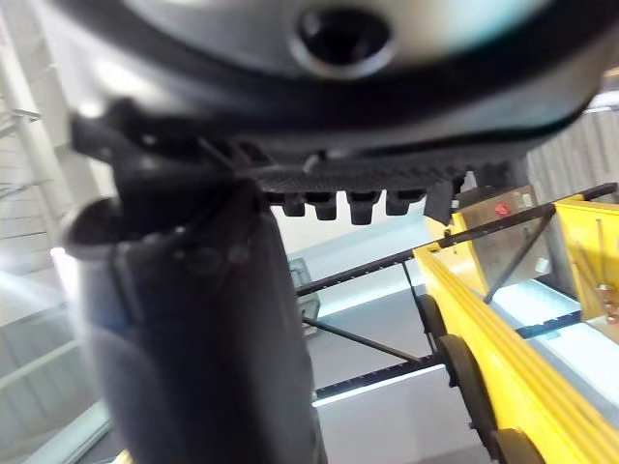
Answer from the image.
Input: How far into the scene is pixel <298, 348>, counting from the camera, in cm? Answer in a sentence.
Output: I'd estimate 7.6 centimeters.
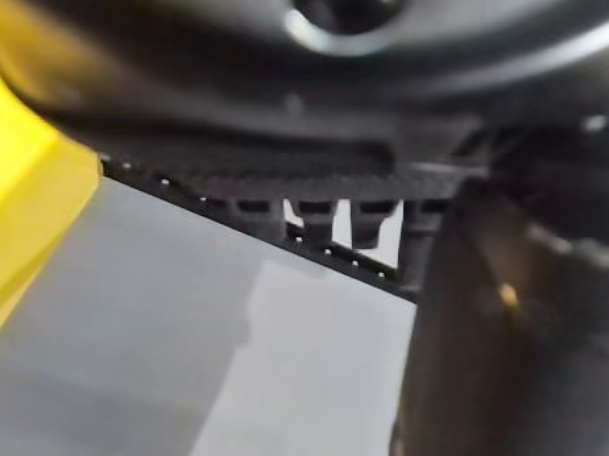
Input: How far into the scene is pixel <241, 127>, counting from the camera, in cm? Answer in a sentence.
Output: I'd estimate 5.7 centimeters.
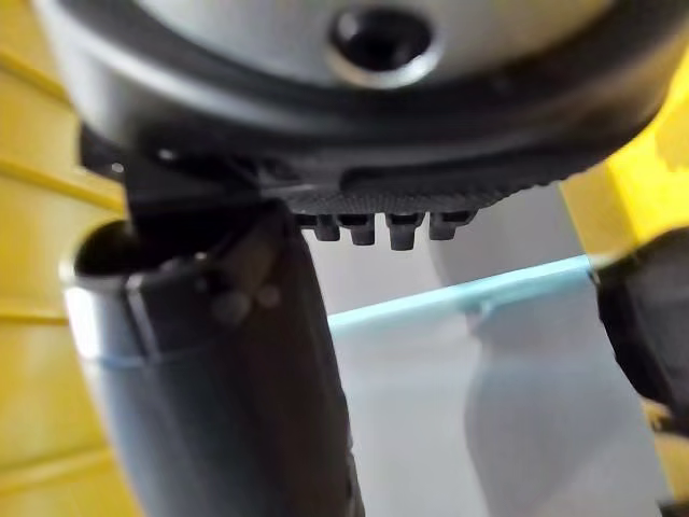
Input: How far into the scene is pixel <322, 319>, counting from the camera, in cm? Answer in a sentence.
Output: I'd estimate 6.6 centimeters.
